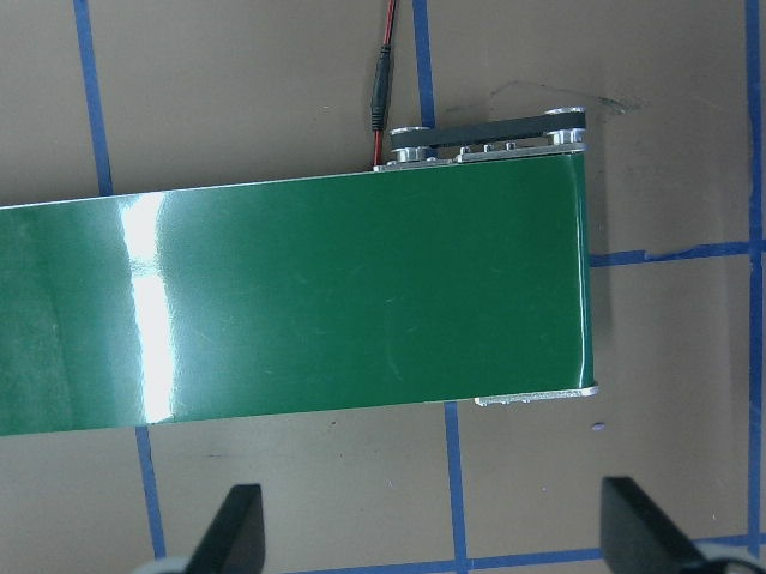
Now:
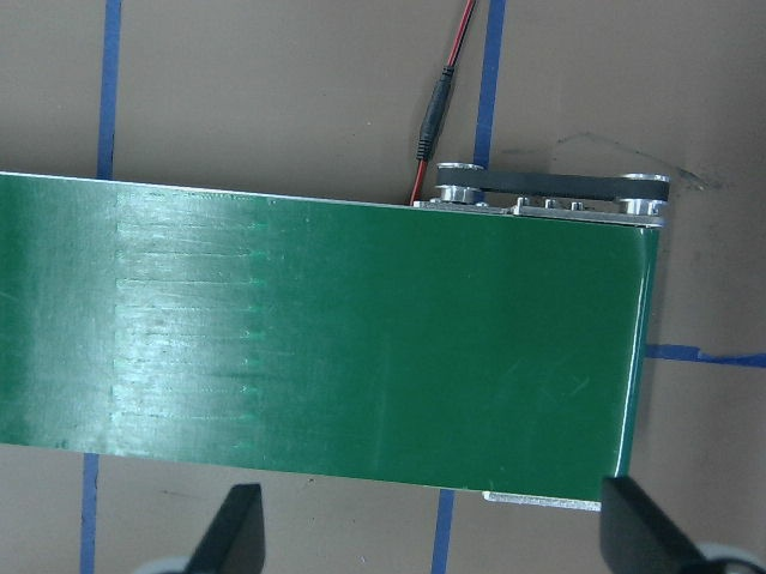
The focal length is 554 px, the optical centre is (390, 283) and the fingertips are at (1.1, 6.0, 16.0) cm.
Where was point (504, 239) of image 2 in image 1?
[454, 184]
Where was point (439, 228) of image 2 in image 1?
[398, 185]
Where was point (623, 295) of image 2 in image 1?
[563, 216]
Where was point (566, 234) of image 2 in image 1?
[505, 171]
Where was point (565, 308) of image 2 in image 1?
[516, 235]
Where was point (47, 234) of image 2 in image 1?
[62, 251]
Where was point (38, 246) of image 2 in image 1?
[57, 263]
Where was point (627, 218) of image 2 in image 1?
[554, 148]
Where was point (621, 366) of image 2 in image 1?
[572, 277]
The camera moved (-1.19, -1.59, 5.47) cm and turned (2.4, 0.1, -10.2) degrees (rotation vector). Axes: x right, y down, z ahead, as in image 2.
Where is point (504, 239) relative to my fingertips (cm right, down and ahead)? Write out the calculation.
Same point in image 1: (454, 184)
Lens distortion: small
With the camera's turn undone = (454, 184) rotated by (-2.4, -0.1, 10.2) degrees = (467, 220)
Parallax in x = 467 - 504 = -37 px
Pixels from centre = 467 - 390 = 77 px
Depth = (focal length * move right - pixels from centre * move ahead) / parallax = (554 * (-1.19) - 77 * 5.47) / (-37) = (-659.26 - 421.19) / (-37) = -1080.45 / (-37) = 29.2 cm
Right of the camera = (x - centre x) * depth / focal length = (504 - 390) * 29.2 / 554 = 6.0 cm
Down from the camera = (y - centre y) * depth / focal length = (239 - 283) * 29.2 / 554 = -2.3 cm
Offset = (right, down, depth) - fingertips = (6.0, -2.3, 29.2) - (1.1, 6.0, 16.0) = (4.9, -8.3, 13.2) cm
Is that point where the fingertips would close? no
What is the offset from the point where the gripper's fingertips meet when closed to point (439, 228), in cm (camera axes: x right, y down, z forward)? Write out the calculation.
Same point in image 1: (398, 185)
Lens distortion: small
With the camera's turn undone = (398, 185) rotated by (-2.4, -0.1, 10.2) degrees = (412, 212)
Parallax in x = 412 - 439 = -27 px
Pixels from centre = 412 - 390 = 22 px
Depth = (focal length * move right - pixels from centre * move ahead) / parallax = (554 * (-1.19) - 22 * 5.47) / (-27) = (-659.26 - 120.34) / (-27) = -779.6 / (-27) = 28.9 cm
Right of the camera = (x - centre x) * depth / focal length = (439 - 390) * 28.9 / 554 = 2.6 cm
Down from the camera = (y - centre y) * depth / focal length = (228 - 283) * 28.9 / 554 = -2.9 cm
Offset = (right, down, depth) - fingertips = (2.6, -2.9, 28.9) - (1.1, 6.0, 16.0) = (1.5, -8.9, 12.9) cm
Is that point where the fingertips would close? no
